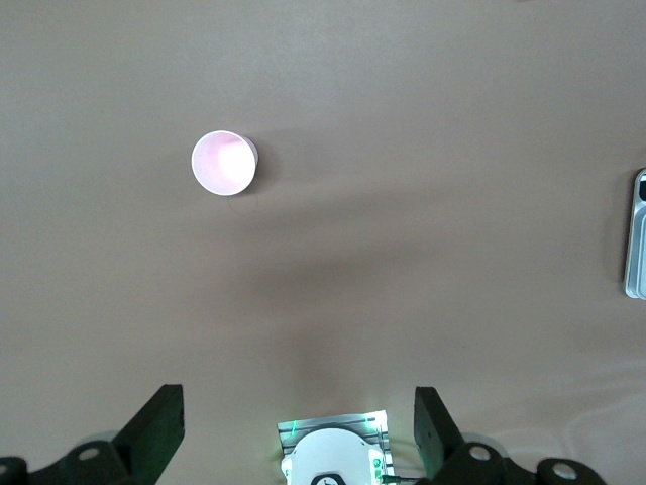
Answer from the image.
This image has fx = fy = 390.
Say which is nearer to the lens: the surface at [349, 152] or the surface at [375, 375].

surface at [349, 152]

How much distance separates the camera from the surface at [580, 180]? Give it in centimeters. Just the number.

55.9

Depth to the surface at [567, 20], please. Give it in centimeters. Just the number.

49.3

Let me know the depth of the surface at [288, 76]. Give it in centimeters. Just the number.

51.2

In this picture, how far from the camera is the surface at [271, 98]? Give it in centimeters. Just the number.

52.1

